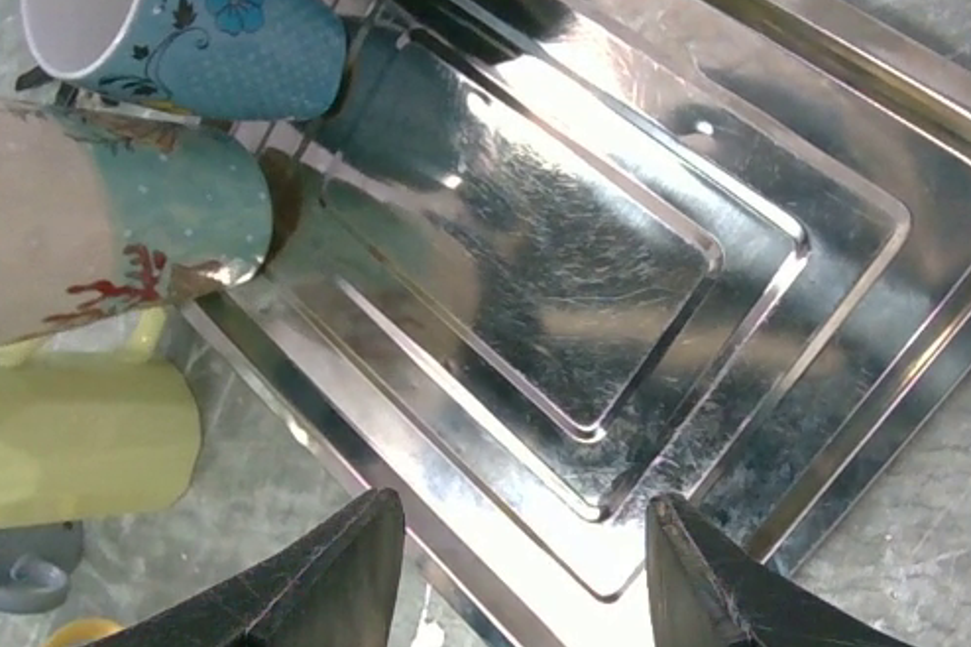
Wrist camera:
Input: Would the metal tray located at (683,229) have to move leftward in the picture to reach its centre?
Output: Yes
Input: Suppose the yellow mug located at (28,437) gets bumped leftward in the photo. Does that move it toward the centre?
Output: No
